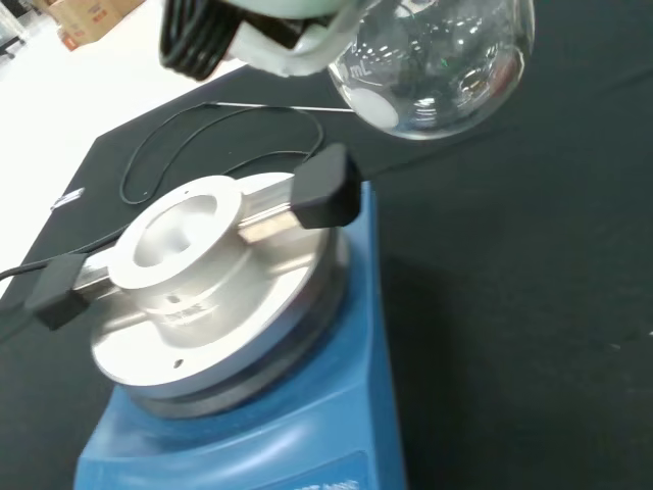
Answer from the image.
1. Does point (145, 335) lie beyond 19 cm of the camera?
yes
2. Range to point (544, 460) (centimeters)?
27.0 cm
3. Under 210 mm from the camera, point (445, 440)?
no
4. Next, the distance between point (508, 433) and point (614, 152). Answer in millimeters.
193 mm
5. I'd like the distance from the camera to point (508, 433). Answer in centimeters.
28.6 cm
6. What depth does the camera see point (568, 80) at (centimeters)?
45.4 cm
